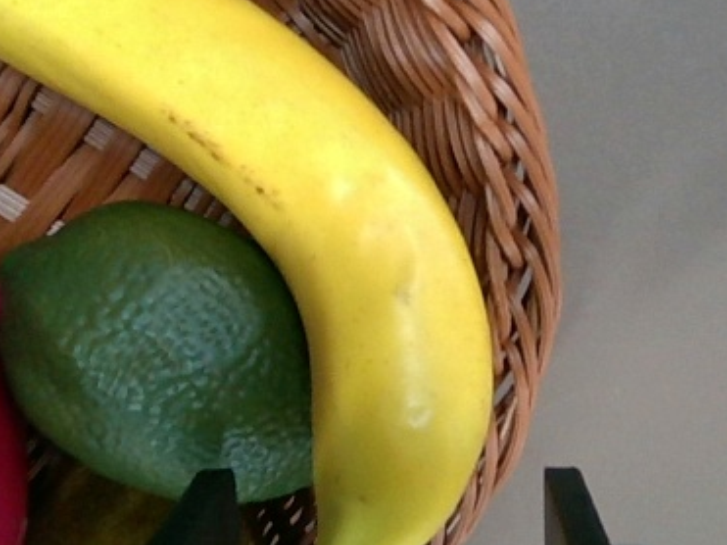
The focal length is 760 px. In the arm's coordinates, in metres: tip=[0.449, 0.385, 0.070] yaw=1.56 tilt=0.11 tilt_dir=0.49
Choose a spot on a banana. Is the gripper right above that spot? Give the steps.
Banana: pixel (106, 18)
Where the gripper would land: (389, 498)
Gap right in the image ≈ -0.054 m
Gap up in the image ≈ 0.101 m
Image right, in the arm's axes = (cos(yaw), sin(yaw)) = (cos(1.56), sin(1.56)) = (0.011, 1.000)
Image up, in the arm's axes = (-sin(yaw), cos(yaw)) = (-1.000, 0.011)
Move = gap right × image right + gap up × image up = -0.054 × (0.011, 1.000) + 0.101 × (-1.000, 0.011) = (-0.102, -0.053) m
Target = tip + move = (0.449, 0.385) + (-0.102, -0.053) = (0.347, 0.332) m
Distance to move = √((-0.102)² + (-0.053)²) = 0.115 m
Lined up (within 0.02 m)? 0.115 ≥ 0.02, so no
